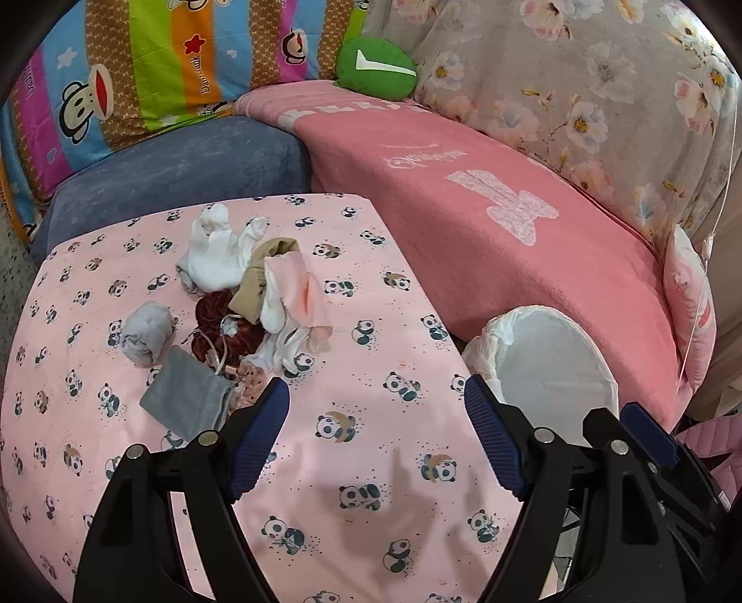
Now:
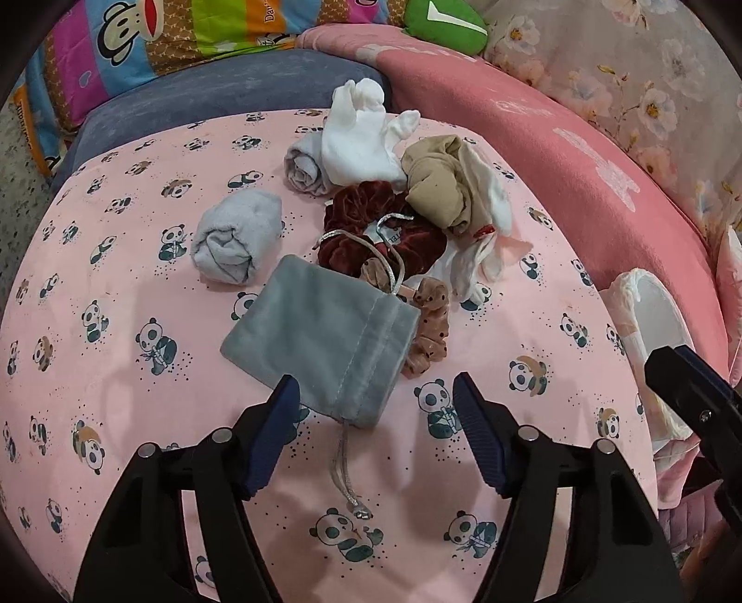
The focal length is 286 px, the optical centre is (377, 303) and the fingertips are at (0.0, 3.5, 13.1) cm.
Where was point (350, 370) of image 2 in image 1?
[196, 418]
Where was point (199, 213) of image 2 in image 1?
[130, 310]
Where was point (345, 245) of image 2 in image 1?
[199, 340]
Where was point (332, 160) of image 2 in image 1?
[194, 277]
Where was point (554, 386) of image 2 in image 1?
[363, 435]
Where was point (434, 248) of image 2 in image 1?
[253, 338]
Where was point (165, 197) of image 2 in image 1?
[111, 295]
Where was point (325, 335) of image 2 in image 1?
[185, 398]
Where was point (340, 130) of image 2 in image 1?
[199, 252]
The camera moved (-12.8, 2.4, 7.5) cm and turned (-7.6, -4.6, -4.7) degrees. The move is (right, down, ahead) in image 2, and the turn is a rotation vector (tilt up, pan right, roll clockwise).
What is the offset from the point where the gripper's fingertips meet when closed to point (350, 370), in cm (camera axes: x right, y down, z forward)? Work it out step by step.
In image 1: (196, 418)
Lens distortion: too large to triangulate
Depth by eye ~ 13.5 cm
Right of the camera = (x - centre x) * depth / focal length = (350 - 377) * 13.5 / 286 = -1.3 cm
Down from the camera = (y - centre y) * depth / focal length = (370 - 303) * 13.5 / 286 = 3.2 cm
From the fingertips = (right, down, depth) - fingertips = (-1.3, 3.2, 13.5) - (0.0, 3.5, 13.1) = (-1.3, -0.3, 0.4) cm
Would the fingertips close on that exact spot? maybe
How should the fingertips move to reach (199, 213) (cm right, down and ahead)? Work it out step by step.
In image 1: (130, 310)
Lens distortion: too large to triangulate
Depth by eye ~ 18.9 cm
Right of the camera ~ -14.3 cm
Down from the camera ~ -7.3 cm
From the fingertips = (right, down, depth) - fingertips = (-14.3, -7.3, 18.9) - (0.0, 3.5, 13.1) = (-14.3, -10.8, 5.8) cm
Would the fingertips close on that exact spot? no
